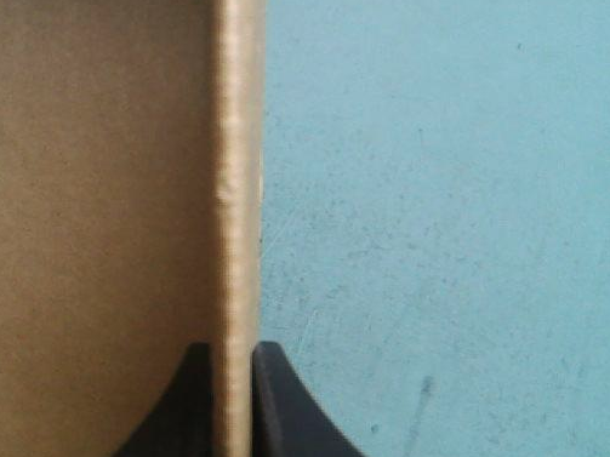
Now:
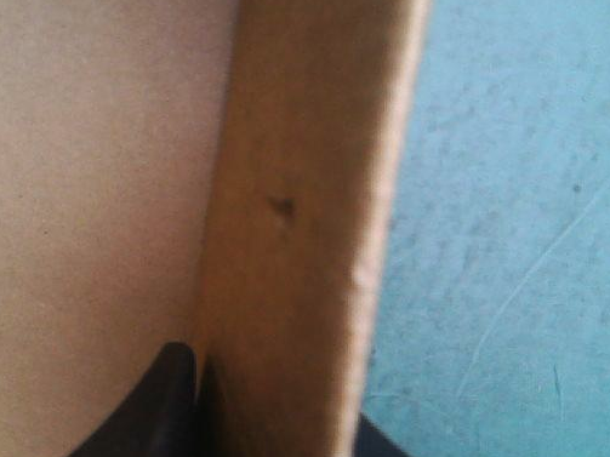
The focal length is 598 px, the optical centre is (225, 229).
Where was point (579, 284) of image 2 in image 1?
[263, 288]
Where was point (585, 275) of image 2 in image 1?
[266, 283]
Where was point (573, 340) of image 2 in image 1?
[262, 318]
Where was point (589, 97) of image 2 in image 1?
[261, 196]
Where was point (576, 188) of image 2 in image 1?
[258, 239]
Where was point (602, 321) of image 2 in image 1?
[277, 308]
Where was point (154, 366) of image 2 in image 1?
on the gripper
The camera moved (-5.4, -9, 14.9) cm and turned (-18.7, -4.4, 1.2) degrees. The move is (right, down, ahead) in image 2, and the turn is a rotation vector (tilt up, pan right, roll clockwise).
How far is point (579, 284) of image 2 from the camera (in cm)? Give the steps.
In image 1: (263, 288)
Lens distortion: small
Corrected for the turn = (263, 288) rotated by (18.7, 4.4, -1.2) degrees = (310, 88)
Shift in x = 310 - 579 = -269 px
Pixels from centre = 310 - 225 = 85 px
Depth = (focal length * move right - pixels from centre * move ahead) / shift = (598 * (-5.4) - 85 * 14.9) / (-269) = (-3229.2 - 1266.5) / (-269) = -4495.7 / (-269) = 16.7 cm
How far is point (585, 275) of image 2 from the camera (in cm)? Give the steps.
In image 1: (266, 283)
Lens distortion: small
Corrected for the turn = (266, 283) rotated by (18.7, 4.4, -1.2) degrees = (314, 83)
Shift in x = 314 - 585 = -271 px
Pixels from centre = 314 - 225 = 89 px
Depth = (focal length * move right - pixels from centre * move ahead) / shift = (598 * (-5.4) - 89 * 14.9) / (-271) = (-3229.2 - 1326.1) / (-271) = -4555.3 / (-271) = 16.8 cm
